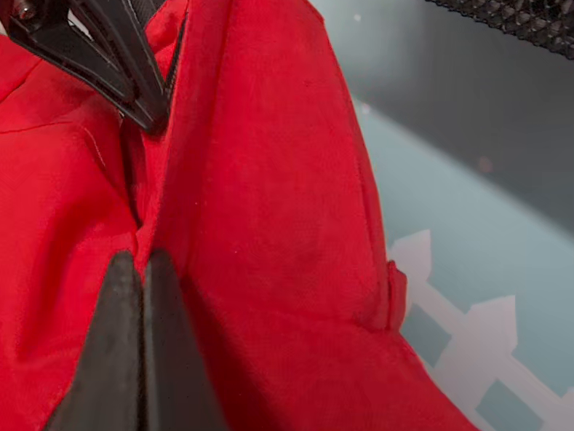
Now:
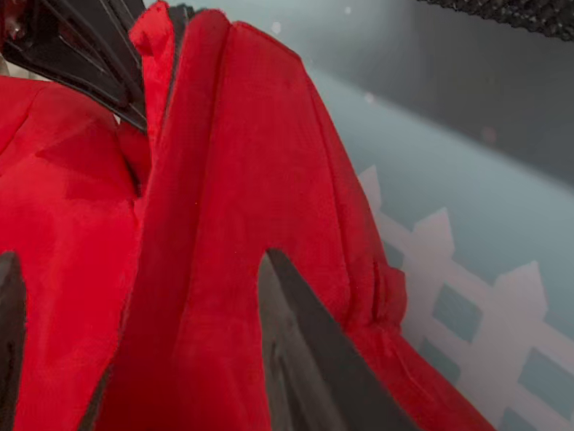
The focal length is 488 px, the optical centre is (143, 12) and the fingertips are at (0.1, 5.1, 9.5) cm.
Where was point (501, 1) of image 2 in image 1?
[558, 30]
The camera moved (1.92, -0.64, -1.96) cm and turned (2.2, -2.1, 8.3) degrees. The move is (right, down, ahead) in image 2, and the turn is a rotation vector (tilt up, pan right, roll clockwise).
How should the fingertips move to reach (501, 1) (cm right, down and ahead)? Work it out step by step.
Match in image 1: (558, 30)
Lens distortion: small
Without the rotation = (558, 30) rotated by (-2.2, 2.1, -8.3) degrees = (589, -14)
Parallax in x = 589 - 501 = 88 px
Pixels from centre = 589 - 143 = 446 px
Depth = (focal length * move right - pixels from centre * move ahead) / parallax = (488 * 1.92 - 446 * (-1.96)) / 88 = (936.96 - (-874.16)) / 88 = 1811.12 / 88 = 20.6 cm
Right of the camera = (x - centre x) * depth / focal length = (501 - 143) * 20.6 / 488 = 15.1 cm
Down from the camera = (y - centre y) * depth / focal length = (1 - 12) * 20.6 / 488 = -0.5 cm
Offset = (right, down, depth) - fingertips = (15.1, -0.5, 20.6) - (0.1, 5.1, 9.5) = (15.0, -5.6, 11.1) cm
Would closing now pinch that exact spot? no
